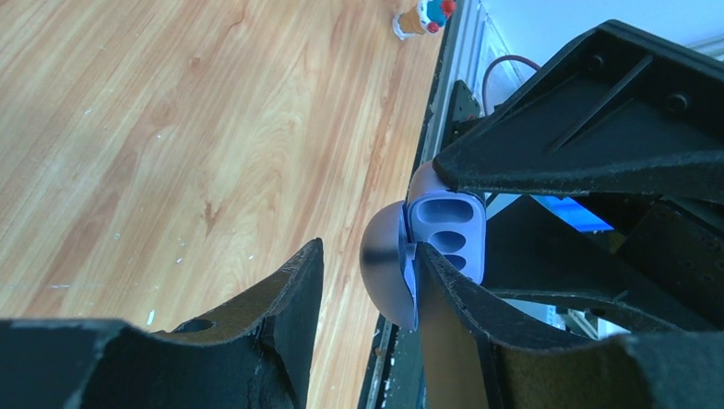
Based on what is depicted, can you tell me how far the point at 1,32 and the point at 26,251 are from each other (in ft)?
0.377

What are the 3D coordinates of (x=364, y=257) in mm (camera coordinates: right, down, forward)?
(1, 20, 147)

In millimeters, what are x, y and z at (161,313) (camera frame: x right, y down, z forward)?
(-126, 69, 254)

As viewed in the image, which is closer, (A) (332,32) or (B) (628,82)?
(B) (628,82)

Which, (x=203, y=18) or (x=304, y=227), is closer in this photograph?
(x=203, y=18)

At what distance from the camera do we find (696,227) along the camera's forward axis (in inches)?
5.83

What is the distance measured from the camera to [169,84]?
27.2cm

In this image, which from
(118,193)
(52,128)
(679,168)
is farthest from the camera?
(118,193)

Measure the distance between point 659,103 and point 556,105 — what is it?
3.2cm

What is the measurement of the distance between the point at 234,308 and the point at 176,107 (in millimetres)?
232

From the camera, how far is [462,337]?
7.4 cm

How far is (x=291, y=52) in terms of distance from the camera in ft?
1.170

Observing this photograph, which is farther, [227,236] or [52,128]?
[227,236]

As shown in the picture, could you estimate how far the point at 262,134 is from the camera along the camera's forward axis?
12.79 inches

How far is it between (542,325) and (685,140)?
95 mm

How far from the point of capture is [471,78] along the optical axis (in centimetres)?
62.8

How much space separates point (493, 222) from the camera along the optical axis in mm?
197

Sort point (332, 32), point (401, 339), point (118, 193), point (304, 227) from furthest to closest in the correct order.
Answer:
point (401, 339) > point (332, 32) > point (304, 227) > point (118, 193)

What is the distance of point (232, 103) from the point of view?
1.008ft

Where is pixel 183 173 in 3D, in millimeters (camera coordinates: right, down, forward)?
(-121, -21, 274)

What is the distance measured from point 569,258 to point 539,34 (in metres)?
0.675

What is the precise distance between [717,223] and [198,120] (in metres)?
0.295

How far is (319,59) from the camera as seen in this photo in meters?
0.382
